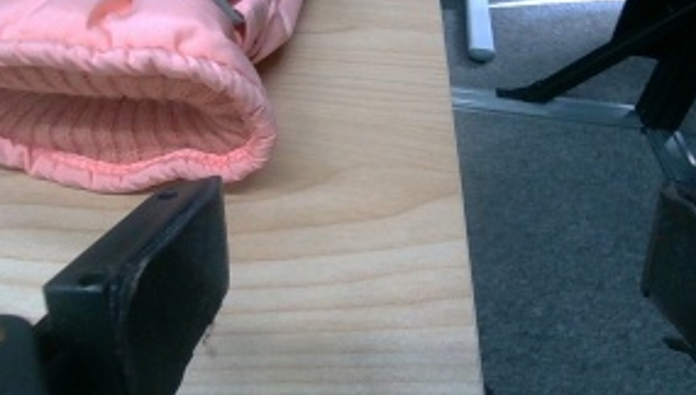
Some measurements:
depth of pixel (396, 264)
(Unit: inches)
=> about 6.0 in
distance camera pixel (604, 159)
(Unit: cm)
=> about 110.9 cm
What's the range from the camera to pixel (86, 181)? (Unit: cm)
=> about 16.3 cm
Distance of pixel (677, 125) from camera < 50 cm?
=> no
